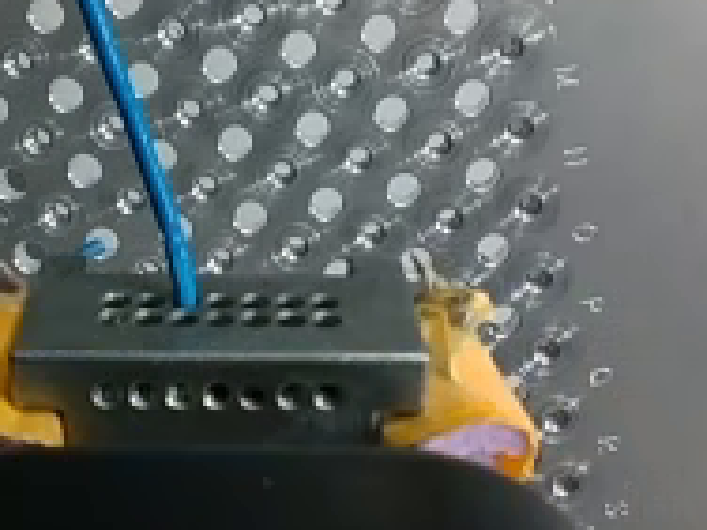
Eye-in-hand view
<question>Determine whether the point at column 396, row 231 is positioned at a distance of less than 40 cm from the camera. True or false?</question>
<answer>true</answer>
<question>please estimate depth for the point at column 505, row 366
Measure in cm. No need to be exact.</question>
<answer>Somewhere near 31 cm.</answer>
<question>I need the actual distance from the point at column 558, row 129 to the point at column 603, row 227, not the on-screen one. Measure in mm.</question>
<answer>It's about 29 mm.</answer>
